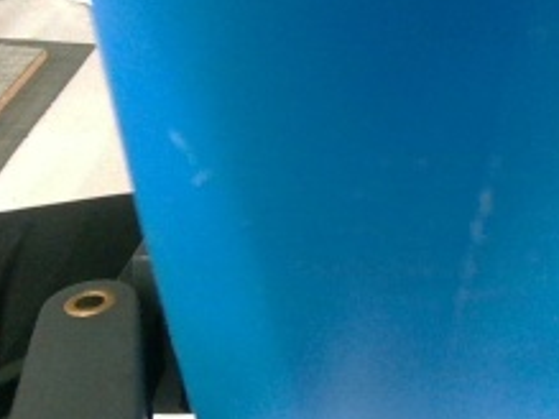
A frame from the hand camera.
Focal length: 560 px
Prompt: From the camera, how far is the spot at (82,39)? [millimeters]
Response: 1663 millimeters

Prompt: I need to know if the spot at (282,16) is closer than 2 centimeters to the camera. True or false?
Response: false

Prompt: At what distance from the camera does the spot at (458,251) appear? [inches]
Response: 1.8 inches

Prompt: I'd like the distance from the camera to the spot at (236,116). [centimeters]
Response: 4.1 centimeters

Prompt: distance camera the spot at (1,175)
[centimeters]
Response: 124.0 centimeters

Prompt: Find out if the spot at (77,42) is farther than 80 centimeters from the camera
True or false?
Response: true

